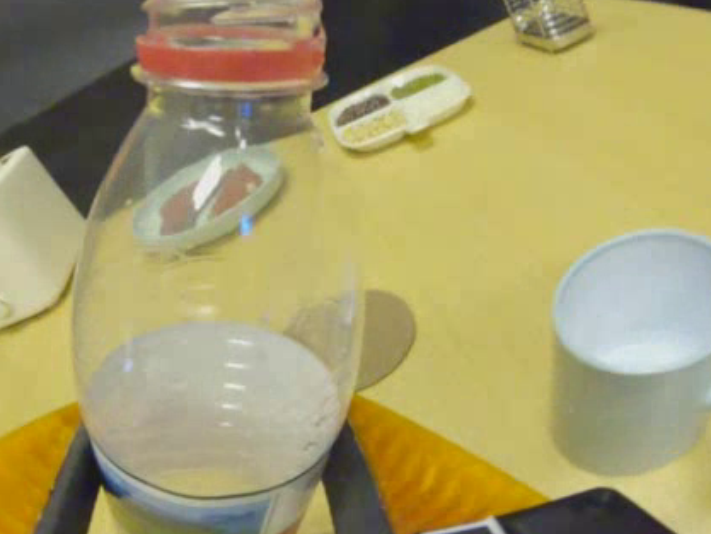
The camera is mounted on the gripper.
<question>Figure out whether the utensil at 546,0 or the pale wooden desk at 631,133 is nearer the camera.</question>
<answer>pale wooden desk</answer>
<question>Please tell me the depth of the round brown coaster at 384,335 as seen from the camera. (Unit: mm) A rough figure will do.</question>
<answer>378</answer>
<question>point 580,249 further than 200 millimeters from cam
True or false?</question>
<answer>True</answer>
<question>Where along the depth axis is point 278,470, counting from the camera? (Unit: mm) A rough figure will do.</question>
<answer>110</answer>
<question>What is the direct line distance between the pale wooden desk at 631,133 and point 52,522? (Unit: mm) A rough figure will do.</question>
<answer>518</answer>
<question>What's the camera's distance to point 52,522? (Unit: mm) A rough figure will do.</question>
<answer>84</answer>
